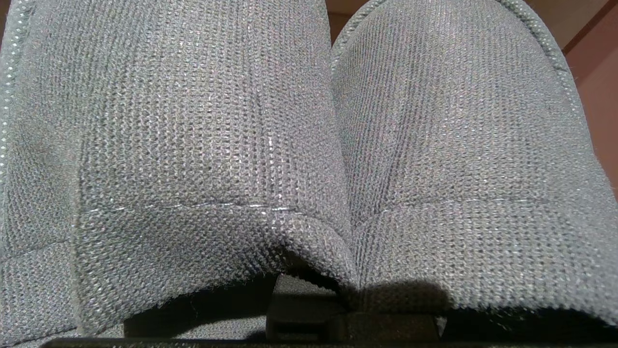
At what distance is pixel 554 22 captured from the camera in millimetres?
638
